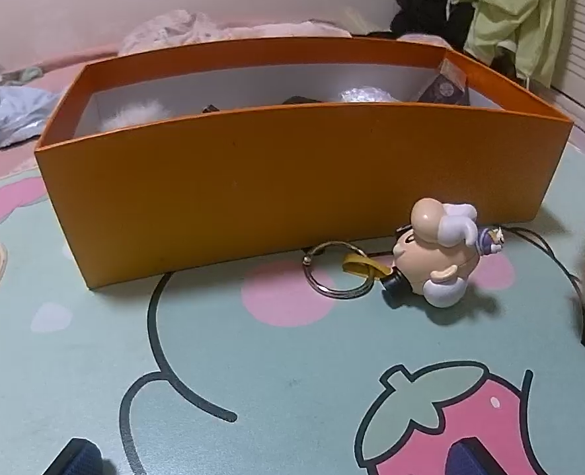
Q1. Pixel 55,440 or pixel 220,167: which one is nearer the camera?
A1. Between pixel 55,440 and pixel 220,167, the one closer to the camera is pixel 55,440.

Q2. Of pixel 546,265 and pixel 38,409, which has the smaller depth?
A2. Comparing how far pixel 546,265 and pixel 38,409 are from the camera, the nearer is pixel 38,409.

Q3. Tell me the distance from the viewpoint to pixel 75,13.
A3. The camera sees pixel 75,13 at a depth of 40.6 inches.

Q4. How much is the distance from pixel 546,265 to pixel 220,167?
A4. The segment joining pixel 546,265 and pixel 220,167 has a length of 6.3 inches.

